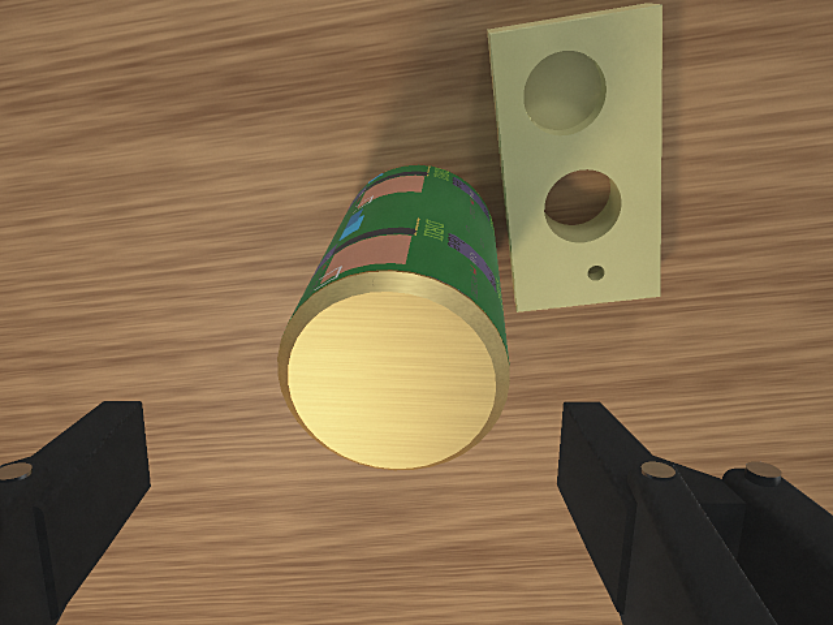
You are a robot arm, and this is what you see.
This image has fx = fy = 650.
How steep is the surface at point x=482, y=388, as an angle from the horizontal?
0 degrees.
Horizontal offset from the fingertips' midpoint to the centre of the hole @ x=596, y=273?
80 mm.
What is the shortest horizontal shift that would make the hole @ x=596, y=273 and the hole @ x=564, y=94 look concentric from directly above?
73 mm.
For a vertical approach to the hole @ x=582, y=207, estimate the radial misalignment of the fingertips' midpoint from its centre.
67 mm.
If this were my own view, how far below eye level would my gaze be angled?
63 degrees.
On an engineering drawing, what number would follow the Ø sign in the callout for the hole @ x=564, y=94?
30 mm.
